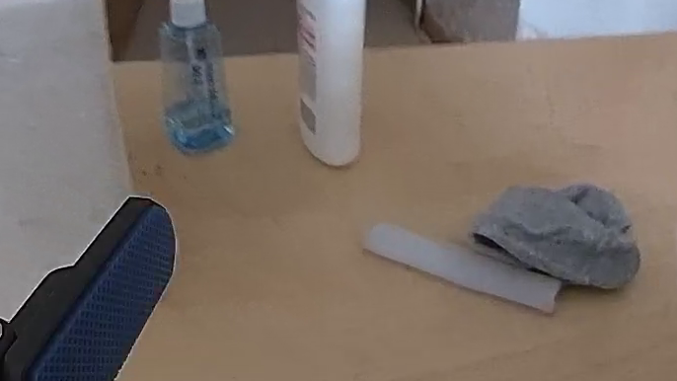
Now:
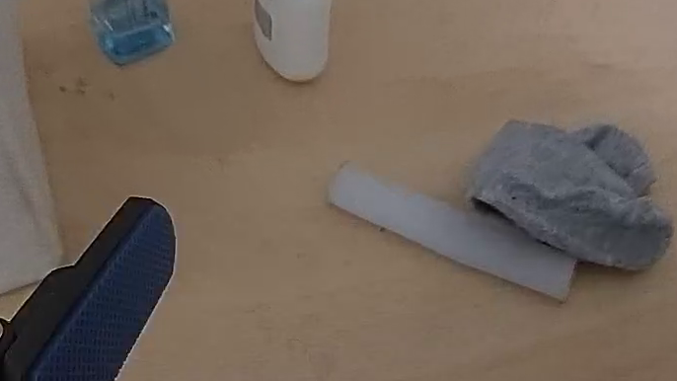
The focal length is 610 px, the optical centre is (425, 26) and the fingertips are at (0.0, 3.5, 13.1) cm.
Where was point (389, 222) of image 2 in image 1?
[412, 261]
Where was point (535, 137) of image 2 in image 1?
[526, 195]
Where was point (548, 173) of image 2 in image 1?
[535, 217]
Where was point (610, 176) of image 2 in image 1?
[588, 220]
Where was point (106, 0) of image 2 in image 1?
[177, 105]
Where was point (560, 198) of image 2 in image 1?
[544, 234]
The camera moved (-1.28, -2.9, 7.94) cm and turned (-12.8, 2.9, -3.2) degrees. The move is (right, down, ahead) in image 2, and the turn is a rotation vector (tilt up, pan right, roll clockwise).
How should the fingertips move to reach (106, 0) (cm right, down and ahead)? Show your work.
Same point in image 1: (177, 105)
Lens distortion: too large to triangulate
Estimated depth ≈ 28.2 cm
Right of the camera ≈ -16.4 cm
Down from the camera ≈ -1.3 cm
Offset = (right, down, depth) − fingertips = (-16.4, -1.3, 28.2) − (0.0, 3.5, 13.1) = (-16.4, -4.8, 15.1) cm
Would closing now pinch that exact spot? no
